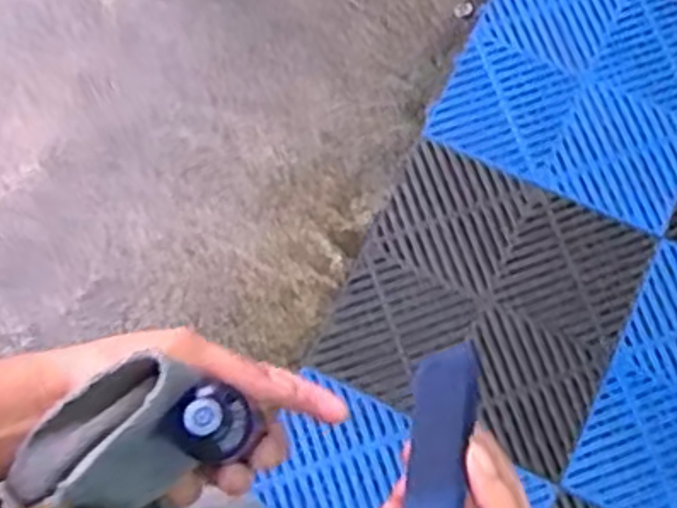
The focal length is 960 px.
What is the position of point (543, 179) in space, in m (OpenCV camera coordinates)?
(0.305, -0.110, 1.416)

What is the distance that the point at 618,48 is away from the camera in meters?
1.477

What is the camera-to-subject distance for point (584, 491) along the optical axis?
130.0 centimetres

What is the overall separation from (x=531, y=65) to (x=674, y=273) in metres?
0.392

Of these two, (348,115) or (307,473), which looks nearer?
(307,473)

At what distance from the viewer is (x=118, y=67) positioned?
60.66 inches

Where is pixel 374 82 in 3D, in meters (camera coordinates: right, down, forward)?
(0.057, -0.271, 1.519)

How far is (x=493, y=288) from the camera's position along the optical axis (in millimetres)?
1386

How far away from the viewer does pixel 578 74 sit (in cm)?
147.4

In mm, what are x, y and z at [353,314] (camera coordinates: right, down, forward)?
(23, 87, 1390)

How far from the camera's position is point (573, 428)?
132.4 centimetres

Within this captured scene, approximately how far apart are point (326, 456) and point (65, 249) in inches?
19.89

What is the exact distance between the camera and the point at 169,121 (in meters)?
1.512

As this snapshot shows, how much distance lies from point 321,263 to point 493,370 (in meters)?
0.301

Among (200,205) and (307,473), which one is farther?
(200,205)

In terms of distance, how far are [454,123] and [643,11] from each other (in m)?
0.354

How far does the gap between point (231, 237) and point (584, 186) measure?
1.754 feet

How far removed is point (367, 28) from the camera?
5.045 ft

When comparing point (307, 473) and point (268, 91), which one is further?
point (268, 91)

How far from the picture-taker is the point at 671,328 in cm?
134.5

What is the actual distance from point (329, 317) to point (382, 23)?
1.619 feet
